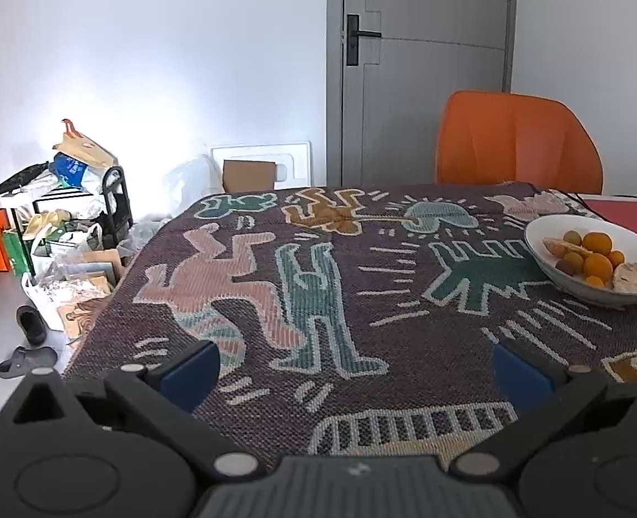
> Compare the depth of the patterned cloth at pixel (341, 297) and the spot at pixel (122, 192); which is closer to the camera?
the patterned cloth at pixel (341, 297)
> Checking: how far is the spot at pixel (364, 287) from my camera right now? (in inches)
17 in
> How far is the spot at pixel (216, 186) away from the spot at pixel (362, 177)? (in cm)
68 cm
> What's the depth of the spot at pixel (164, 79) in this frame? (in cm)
167 cm
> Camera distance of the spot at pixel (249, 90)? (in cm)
172 cm
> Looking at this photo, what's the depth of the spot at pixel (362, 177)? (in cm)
193 cm
